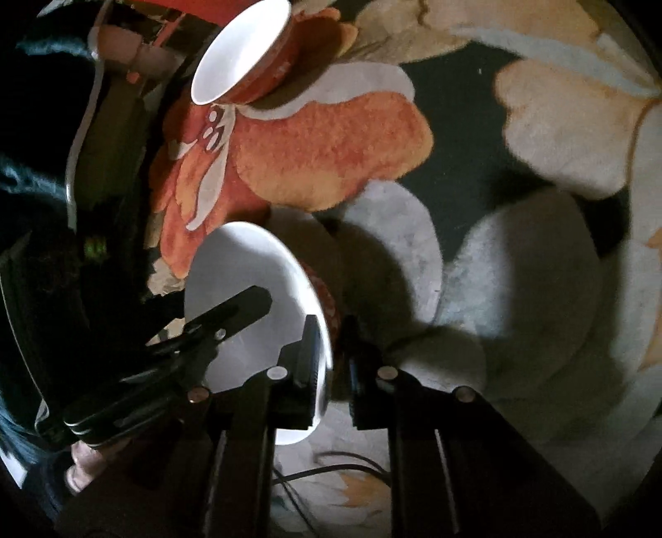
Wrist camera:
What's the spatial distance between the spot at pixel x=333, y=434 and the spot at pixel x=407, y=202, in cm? 15.2
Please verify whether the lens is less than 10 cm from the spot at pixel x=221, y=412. Yes
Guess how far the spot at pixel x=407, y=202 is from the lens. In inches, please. 4.7
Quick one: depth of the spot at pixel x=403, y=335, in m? 0.121
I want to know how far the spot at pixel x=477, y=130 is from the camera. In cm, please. 9.7
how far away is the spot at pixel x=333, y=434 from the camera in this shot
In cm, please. 14.3
